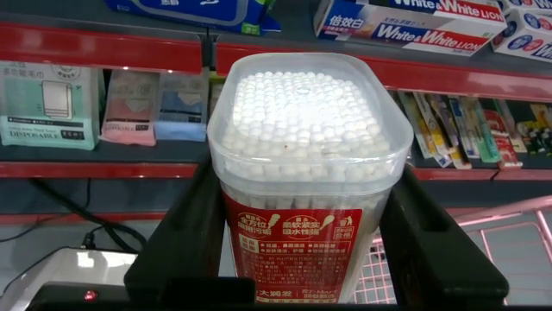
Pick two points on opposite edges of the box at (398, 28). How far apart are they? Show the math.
Actual size ≈ 23.6 cm
Opposite edges: (315, 28), (504, 28)
Size in pixels = 504 − 315 = 189 px
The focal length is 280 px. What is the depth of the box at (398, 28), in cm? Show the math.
Distance = focal length × actual size / size in pixels = 280 × 23.6 / 189 = 35.0 cm
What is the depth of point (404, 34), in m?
0.345
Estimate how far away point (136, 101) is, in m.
0.689
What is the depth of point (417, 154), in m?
0.805
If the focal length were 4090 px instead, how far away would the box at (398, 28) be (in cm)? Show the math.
Distance = focal length × actual size / size in pixels = 4090 × 23.6 / 189 = 510.7 cm
